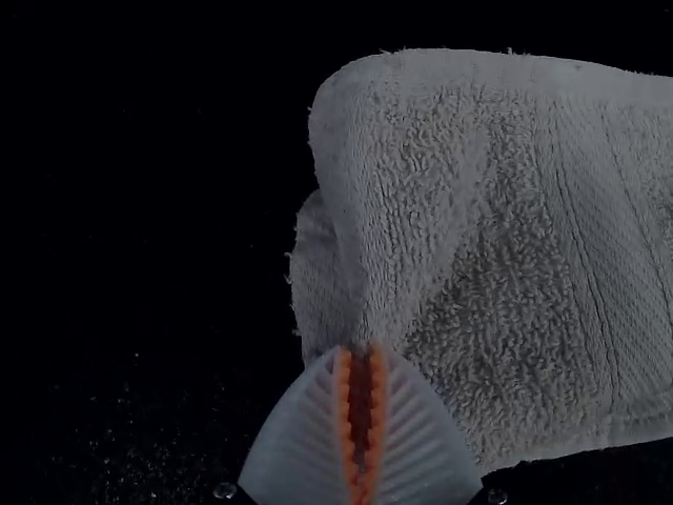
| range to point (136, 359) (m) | 0.147 |
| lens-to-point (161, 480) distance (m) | 0.141 |
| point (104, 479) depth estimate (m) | 0.140 |
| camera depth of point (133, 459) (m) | 0.141 |
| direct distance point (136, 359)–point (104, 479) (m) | 0.038 |
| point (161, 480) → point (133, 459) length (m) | 0.010 |
